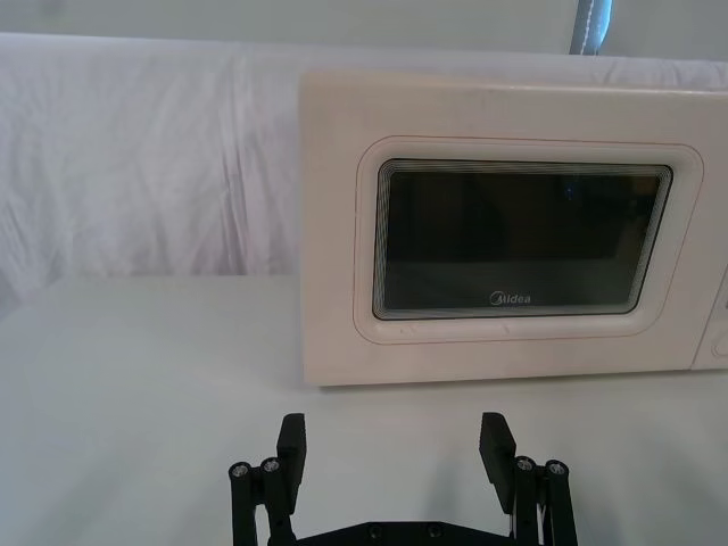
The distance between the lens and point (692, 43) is 88cm.
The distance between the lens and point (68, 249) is 66cm.
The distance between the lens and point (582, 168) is 33cm.
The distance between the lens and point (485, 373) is 39cm.
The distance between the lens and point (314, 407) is 37cm.
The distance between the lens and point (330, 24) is 81cm.
